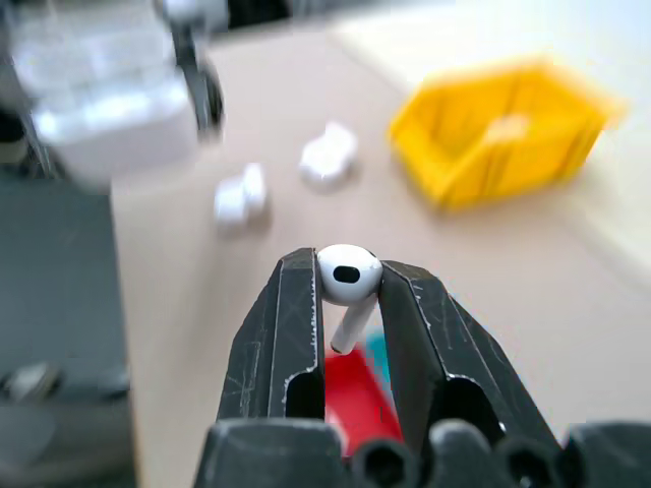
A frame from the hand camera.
How far off is the earbud at pixel (348, 276) from whoever took this picture?

roughly 9.4 centimeters

Estimate how far from the lens pixel (401, 282) is.

roughly 8.0 centimeters

Which is closest to the camera between pixel (423, 146) and pixel (505, 365)?

pixel (505, 365)

Okay, how far behind pixel (143, 437) does pixel (375, 154) sit?

roughly 17.9 centimeters

